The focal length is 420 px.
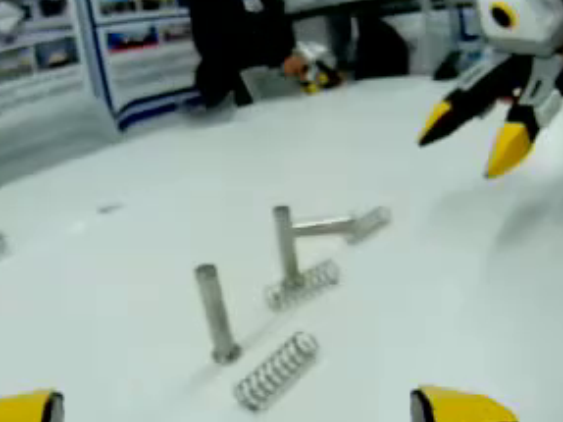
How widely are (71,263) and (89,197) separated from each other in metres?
0.27

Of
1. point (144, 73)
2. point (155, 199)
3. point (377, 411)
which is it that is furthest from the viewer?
point (144, 73)

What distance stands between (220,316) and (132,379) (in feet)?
0.22

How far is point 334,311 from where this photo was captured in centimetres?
25.5

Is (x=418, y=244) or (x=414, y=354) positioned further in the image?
(x=418, y=244)

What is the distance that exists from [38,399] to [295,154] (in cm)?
59.1

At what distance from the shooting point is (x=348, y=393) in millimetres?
188

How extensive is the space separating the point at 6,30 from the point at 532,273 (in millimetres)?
2340

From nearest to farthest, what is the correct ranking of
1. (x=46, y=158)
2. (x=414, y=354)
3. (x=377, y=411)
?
(x=377, y=411), (x=414, y=354), (x=46, y=158)

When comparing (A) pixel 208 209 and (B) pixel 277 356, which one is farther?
(A) pixel 208 209

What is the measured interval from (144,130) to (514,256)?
95.60 inches

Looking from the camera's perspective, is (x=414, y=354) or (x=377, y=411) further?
(x=414, y=354)

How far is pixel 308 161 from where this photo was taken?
1.970 ft

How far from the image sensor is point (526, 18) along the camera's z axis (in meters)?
0.28

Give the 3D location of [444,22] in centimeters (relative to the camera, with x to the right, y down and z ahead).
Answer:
(107.2, -117.8, 232.4)

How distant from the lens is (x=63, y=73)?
1966 mm

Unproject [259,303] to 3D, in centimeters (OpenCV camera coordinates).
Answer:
(-1.4, 6.2, 27.5)

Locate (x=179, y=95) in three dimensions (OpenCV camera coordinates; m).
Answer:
(-0.656, -0.758, 2.582)

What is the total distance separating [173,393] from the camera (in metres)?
0.20

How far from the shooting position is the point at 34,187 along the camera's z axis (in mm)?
781

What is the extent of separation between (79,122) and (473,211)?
1062 mm

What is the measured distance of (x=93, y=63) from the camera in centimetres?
208.9

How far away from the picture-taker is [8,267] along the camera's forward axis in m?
0.38
